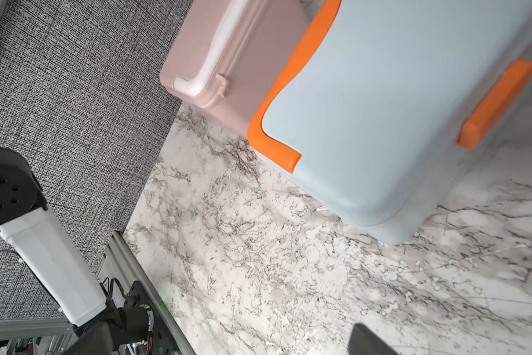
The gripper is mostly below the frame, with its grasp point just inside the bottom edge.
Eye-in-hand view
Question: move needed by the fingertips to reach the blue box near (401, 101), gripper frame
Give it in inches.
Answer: Right: 4.7 in, up: 2.7 in and forward: 4.8 in

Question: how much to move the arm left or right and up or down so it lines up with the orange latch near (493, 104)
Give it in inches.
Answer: Right: 6.3 in and up: 2.7 in

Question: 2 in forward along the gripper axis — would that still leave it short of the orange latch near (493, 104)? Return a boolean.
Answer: True

